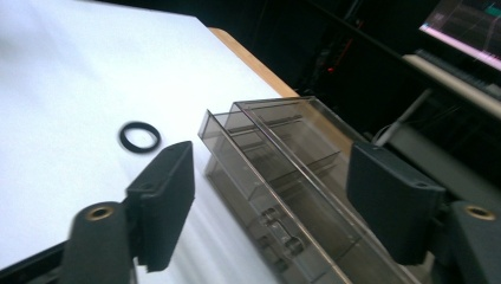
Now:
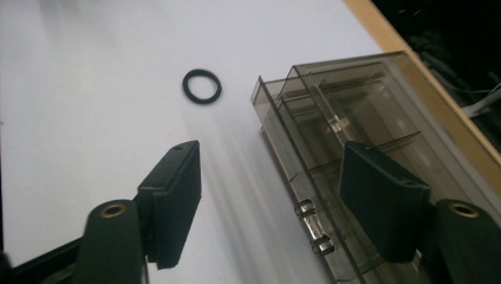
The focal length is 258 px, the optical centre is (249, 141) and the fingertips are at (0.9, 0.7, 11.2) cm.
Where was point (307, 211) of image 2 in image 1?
[273, 219]
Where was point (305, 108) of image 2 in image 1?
[250, 145]
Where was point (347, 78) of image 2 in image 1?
[277, 118]
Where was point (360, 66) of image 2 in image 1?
[286, 105]
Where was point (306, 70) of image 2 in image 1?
[245, 105]
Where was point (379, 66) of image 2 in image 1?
[299, 106]
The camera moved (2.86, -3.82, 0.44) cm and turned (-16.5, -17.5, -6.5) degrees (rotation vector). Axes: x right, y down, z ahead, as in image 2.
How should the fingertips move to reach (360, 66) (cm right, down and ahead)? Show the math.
Match in image 1: (286, 105)
Lens distortion: small
Corrected for the turn = (286, 105) rotated by (16.5, 17.5, 6.5) degrees = (391, 25)
Parallax in y = 25 − 66 = -41 px
Pixels from centre = 25 − 141 = -116 px
Depth = (focal length × move down − pixels from centre × move ahead) ÷ parallax = (258 × (-3.82) − (-116) × 0.44) ÷ (-41) = (-985.56 − (-51.04)) ÷ (-41) = -934.52 ÷ (-41) = 22.8 cm
Right of the camera = (x − centre x) × depth ÷ focal length = (360 − 249) × 22.8 ÷ 258 = 9.8 cm
Down from the camera = (y − centre y) × depth ÷ focal length = (66 − 141) × 22.8 ÷ 258 = -6.6 cm
From the fingertips = (right, down, depth) − fingertips = (9.8, -6.6, 22.8) − (0.9, 0.7, 11.2) = (8.9, -7.3, 11.6) cm
Between the fingers? no
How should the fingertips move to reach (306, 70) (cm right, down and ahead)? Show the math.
Match in image 1: (245, 105)
Lens distortion: small
Corrected for the turn = (245, 105) rotated by (16.5, 17.5, 6.5) degrees = (339, 24)
Parallax in y = 24 − 70 = -46 px
Pixels from centre = 24 − 141 = -117 px
Depth = (focal length × move down − pixels from centre × move ahead) ÷ parallax = (258 × (-3.82) − (-117) × 0.44) ÷ (-46) = (-985.56 − (-51.48)) ÷ (-46) = -934.08 ÷ (-46) = 20.3 cm
Right of the camera = (x − centre x) × depth ÷ focal length = (306 − 249) × 20.3 ÷ 258 = 4.5 cm
Down from the camera = (y − centre y) × depth ÷ focal length = (70 − 141) × 20.3 ÷ 258 = -5.6 cm
From the fingertips = (right, down, depth) − fingertips = (4.5, -5.6, 20.3) − (0.9, 0.7, 11.2) = (3.6, -6.3, 9.1) cm
Between the fingers? no
